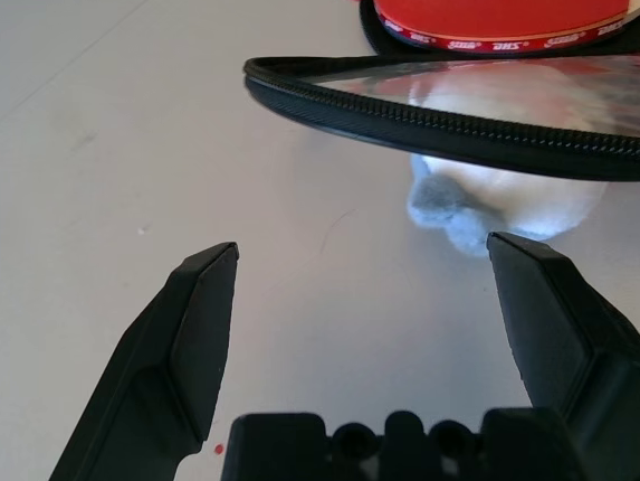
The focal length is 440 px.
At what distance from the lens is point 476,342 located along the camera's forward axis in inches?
8.16

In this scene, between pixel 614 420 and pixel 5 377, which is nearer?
pixel 614 420

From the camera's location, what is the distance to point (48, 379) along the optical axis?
0.279 meters

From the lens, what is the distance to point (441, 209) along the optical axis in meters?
0.186

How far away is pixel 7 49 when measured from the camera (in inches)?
19.56

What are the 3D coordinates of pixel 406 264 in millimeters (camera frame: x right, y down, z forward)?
(46, 13, 235)

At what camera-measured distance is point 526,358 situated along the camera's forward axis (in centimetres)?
9.9

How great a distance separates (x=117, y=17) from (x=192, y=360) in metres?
0.473

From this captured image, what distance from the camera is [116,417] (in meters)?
0.070

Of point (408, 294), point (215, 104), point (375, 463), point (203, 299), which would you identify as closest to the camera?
point (375, 463)

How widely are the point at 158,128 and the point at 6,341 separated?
185mm

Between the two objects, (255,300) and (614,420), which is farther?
(255,300)

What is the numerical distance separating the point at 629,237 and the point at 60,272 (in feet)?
1.149

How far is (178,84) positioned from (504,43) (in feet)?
0.830

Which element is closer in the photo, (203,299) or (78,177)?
(203,299)

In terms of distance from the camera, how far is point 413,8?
28.7 cm

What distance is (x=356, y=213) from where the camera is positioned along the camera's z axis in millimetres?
259

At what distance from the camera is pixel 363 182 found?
26.6 cm

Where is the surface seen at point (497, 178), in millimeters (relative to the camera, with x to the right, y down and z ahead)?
(73, -25, 179)

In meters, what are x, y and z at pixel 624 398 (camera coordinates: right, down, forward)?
(0.051, 0.027, 0.073)

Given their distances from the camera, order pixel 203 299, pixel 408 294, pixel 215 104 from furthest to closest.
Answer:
pixel 215 104 > pixel 408 294 > pixel 203 299

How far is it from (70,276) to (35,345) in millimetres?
49

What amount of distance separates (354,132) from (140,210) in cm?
22.3
